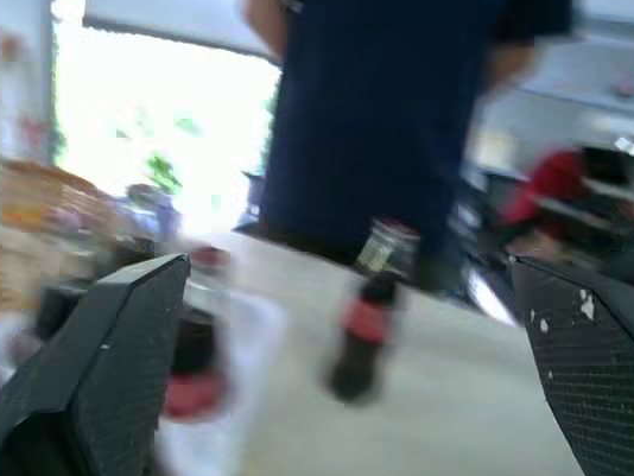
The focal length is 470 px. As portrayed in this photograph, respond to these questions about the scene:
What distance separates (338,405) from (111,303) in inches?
15.46

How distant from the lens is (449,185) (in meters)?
0.856

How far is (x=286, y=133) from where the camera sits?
869 millimetres

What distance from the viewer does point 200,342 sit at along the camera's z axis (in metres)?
0.268

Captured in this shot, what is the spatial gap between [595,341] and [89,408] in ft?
0.250

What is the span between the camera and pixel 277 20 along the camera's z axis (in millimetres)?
821

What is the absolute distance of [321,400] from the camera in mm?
432

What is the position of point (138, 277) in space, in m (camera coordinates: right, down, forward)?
(-0.031, 0.007, 0.081)

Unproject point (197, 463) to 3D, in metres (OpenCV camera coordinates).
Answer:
(-0.060, 0.113, 0.231)

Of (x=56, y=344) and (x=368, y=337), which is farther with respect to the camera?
(x=368, y=337)

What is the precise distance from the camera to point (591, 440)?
0.251ft

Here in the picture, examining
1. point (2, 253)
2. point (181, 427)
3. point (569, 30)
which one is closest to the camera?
point (181, 427)

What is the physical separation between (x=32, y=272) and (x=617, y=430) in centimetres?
46.3

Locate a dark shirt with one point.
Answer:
[400,89]

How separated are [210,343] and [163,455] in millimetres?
64

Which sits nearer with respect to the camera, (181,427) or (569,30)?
(181,427)

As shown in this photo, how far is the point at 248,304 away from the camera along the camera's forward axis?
38.0 centimetres

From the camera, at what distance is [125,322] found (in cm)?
7.1
